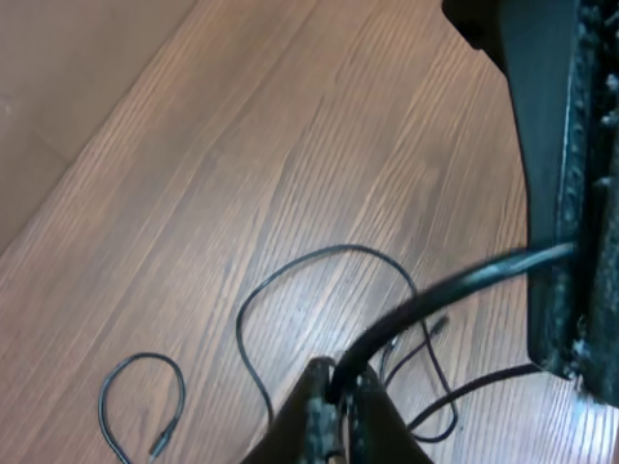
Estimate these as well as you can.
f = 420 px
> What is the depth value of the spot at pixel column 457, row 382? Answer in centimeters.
Approximately 45.3 cm
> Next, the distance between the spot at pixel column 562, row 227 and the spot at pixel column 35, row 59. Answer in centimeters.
Approximately 56.8 cm
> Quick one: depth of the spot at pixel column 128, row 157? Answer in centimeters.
Approximately 57.8 cm
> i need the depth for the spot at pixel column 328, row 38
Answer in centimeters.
Approximately 62.8 cm
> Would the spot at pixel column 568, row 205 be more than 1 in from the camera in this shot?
Yes
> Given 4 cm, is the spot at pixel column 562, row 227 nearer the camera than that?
No
